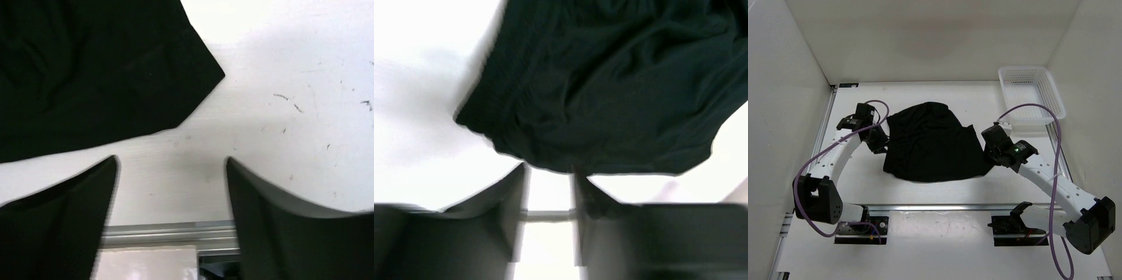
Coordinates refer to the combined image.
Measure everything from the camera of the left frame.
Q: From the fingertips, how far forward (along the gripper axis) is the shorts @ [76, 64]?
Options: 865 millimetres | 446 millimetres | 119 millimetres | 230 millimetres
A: 119 millimetres
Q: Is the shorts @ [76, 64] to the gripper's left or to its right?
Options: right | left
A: left
